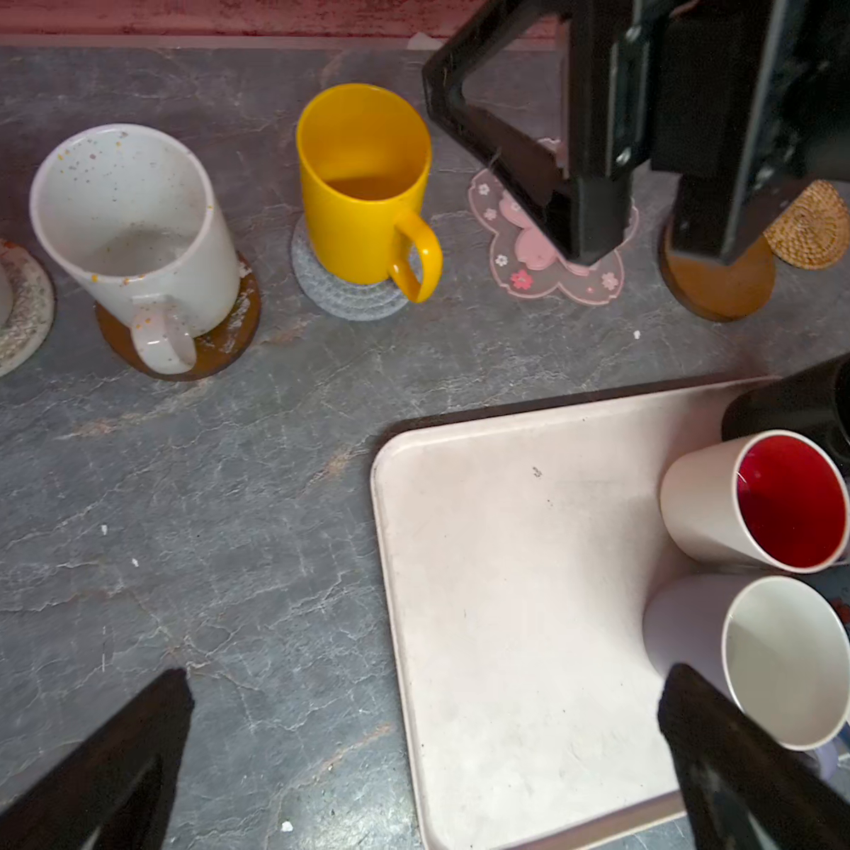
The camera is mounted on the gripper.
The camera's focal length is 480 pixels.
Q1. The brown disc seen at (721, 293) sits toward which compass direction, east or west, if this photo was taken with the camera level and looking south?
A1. west

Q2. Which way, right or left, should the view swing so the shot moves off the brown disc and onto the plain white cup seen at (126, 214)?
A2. left

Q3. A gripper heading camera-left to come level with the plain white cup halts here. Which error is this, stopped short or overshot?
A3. stopped short

